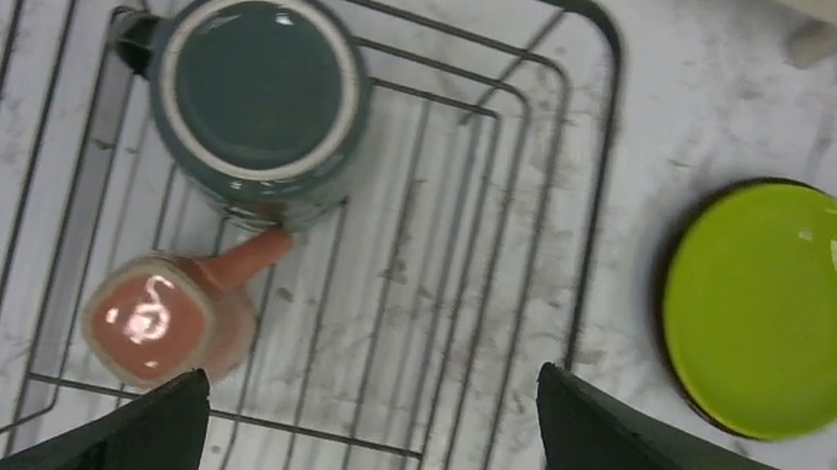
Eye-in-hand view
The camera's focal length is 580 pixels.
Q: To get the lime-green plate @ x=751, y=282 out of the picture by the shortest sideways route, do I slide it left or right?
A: Right.
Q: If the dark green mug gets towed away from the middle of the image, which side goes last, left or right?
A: Right.
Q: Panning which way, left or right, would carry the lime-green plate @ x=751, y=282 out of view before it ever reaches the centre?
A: Left.
